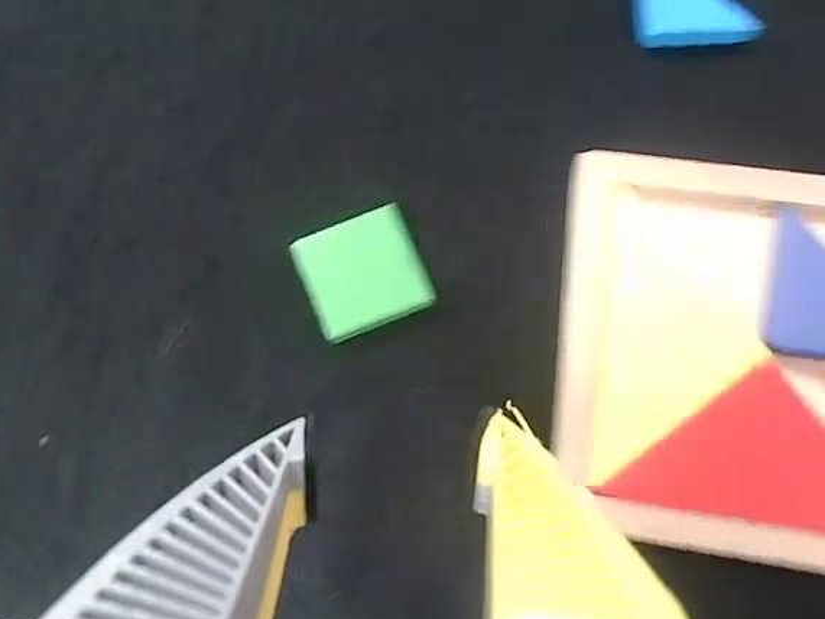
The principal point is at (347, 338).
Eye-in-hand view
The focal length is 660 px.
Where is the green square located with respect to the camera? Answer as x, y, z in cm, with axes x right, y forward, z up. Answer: (0.4, 20.8, 2.2)
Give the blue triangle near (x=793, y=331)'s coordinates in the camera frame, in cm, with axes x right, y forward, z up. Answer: (13.8, 20.3, 0.2)
